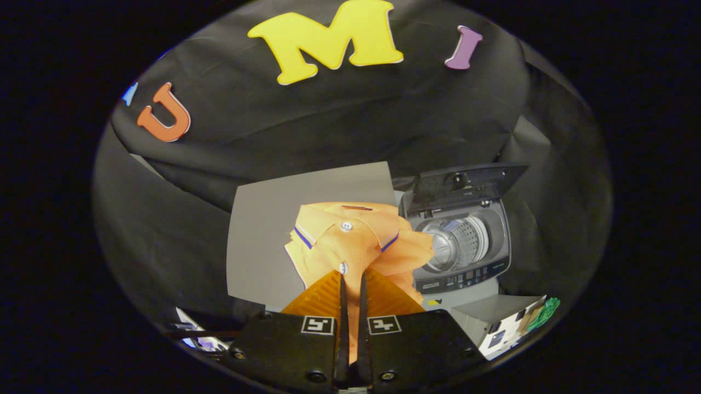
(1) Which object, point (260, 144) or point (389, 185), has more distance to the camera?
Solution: point (260, 144)
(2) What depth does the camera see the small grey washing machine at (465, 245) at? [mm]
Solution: ~562 millimetres
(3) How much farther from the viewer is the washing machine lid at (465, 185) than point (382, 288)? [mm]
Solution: ~268 millimetres
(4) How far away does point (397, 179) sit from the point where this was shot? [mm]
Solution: ~1135 millimetres
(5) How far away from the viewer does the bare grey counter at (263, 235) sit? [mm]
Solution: ~278 millimetres
